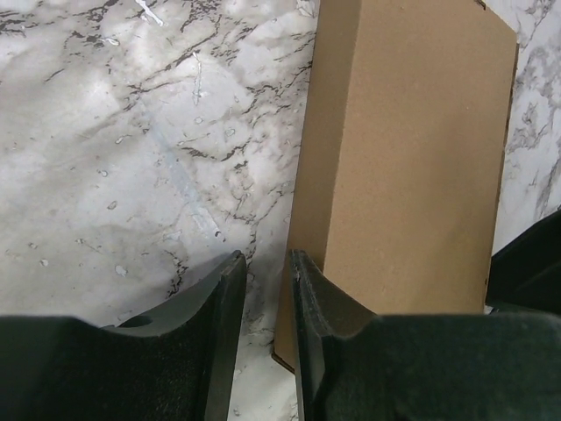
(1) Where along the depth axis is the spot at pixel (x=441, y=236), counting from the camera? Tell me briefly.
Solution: Maybe 191 mm.
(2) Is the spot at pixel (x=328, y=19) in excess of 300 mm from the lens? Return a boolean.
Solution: false
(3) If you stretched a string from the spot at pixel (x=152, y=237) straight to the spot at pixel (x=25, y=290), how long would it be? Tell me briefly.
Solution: Straight line: 42 mm.
